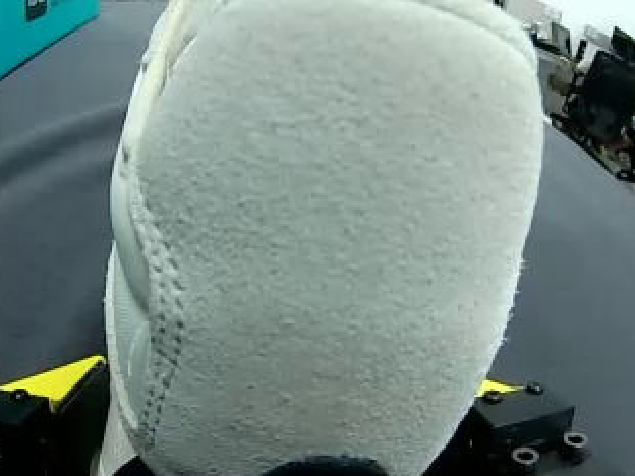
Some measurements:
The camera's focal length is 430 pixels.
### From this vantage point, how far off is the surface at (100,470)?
0.075 m

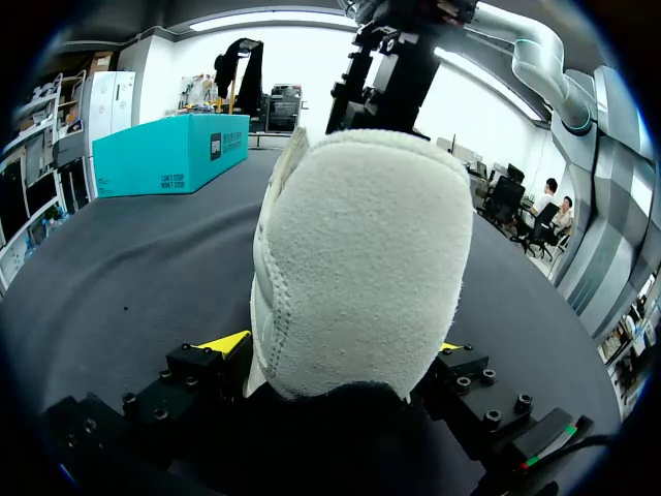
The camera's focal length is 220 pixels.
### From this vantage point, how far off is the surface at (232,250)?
0.198 m

